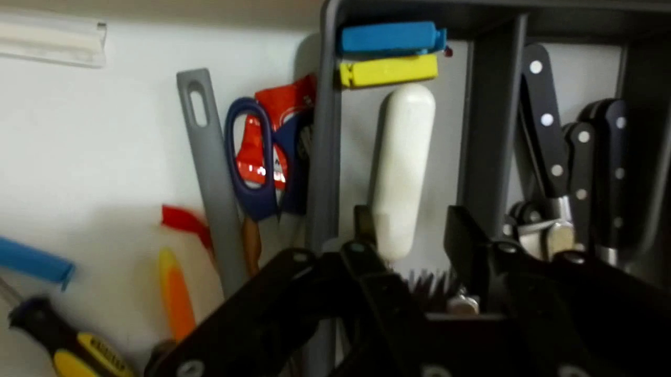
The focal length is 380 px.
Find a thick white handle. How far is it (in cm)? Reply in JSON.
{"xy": [405, 157], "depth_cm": 24.0}
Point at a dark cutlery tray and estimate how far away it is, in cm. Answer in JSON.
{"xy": [322, 173], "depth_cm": 21.6}
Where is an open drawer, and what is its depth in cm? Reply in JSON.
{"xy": [115, 146], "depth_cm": 24.8}
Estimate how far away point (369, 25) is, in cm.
22.0
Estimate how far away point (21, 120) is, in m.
0.240
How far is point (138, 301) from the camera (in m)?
0.267
